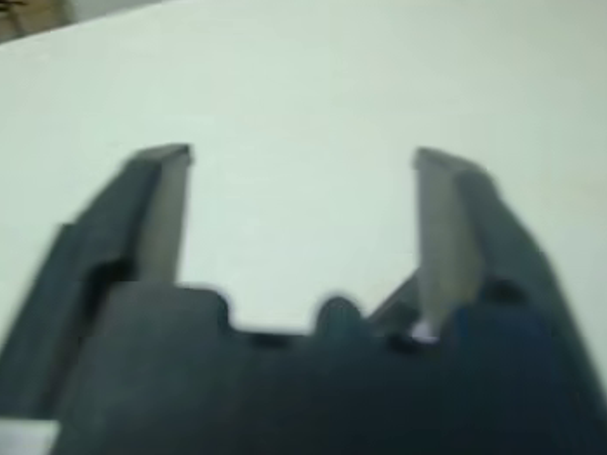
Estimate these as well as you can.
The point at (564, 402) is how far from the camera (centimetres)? 5.6 centimetres, roughly.
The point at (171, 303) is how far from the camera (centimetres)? 6.2 centimetres, roughly.
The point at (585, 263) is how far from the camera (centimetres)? 25.2 centimetres, roughly.
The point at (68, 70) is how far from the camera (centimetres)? 49.6 centimetres, roughly.
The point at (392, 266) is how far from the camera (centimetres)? 25.4 centimetres, roughly.
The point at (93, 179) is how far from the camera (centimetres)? 33.6 centimetres, roughly.
